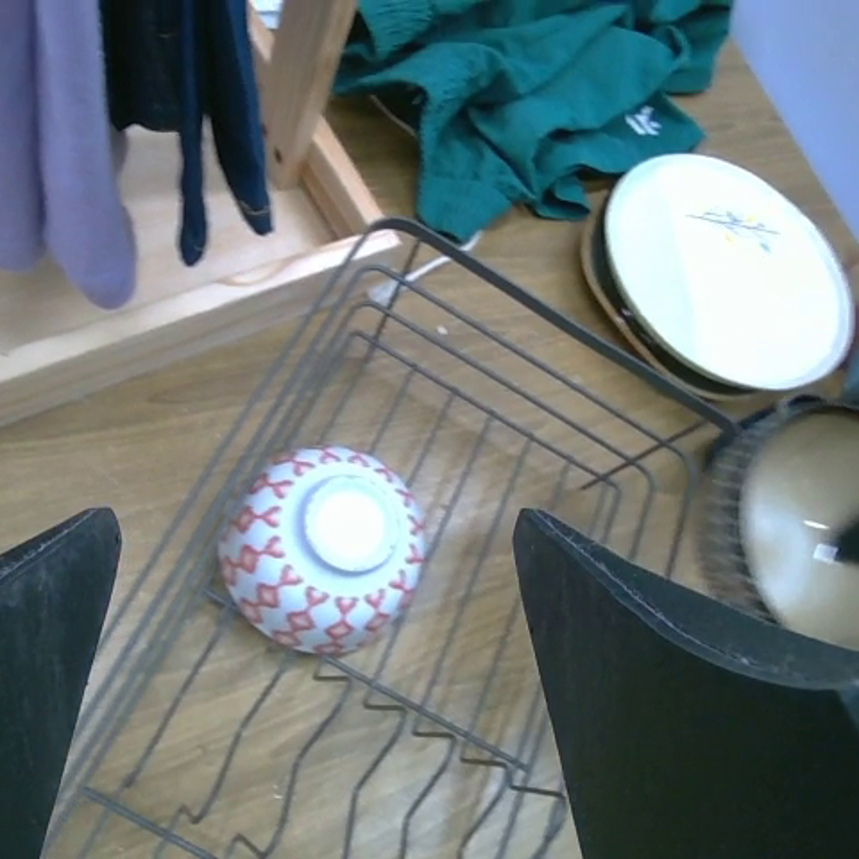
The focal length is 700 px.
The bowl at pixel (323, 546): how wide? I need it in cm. Approx. 10.1 centimetres
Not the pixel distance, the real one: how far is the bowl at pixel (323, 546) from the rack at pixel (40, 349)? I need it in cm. Approx. 18.1 centimetres
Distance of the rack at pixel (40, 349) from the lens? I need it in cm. Approx. 36.6 centimetres
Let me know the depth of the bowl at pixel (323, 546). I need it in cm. Approx. 34.1 centimetres
